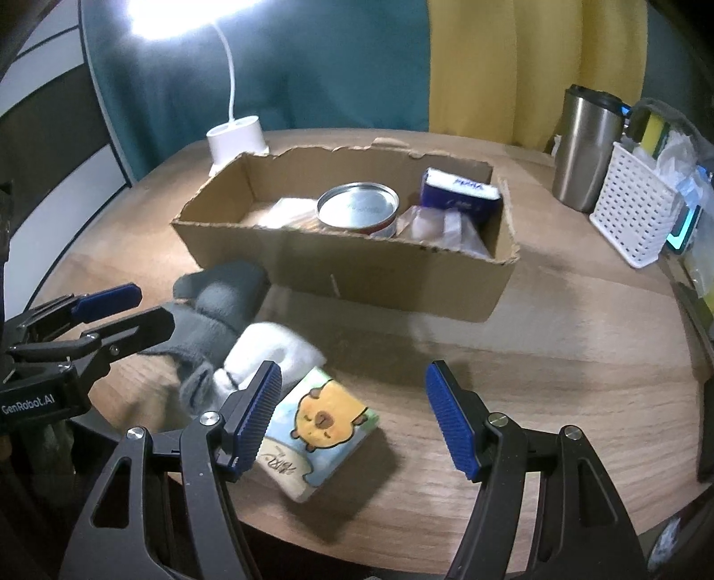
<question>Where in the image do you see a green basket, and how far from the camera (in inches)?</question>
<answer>No green basket in view, so I can't say.</answer>
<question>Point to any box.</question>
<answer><357, 272></answer>
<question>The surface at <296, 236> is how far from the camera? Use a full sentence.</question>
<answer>The camera depth at the surface at <296, 236> is 6.2 inches.</answer>
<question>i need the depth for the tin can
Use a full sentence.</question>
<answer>From the lens, the tin can is about 6.9 inches away.</answer>
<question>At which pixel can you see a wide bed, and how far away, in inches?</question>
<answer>I can't see the wide bed here.</answer>
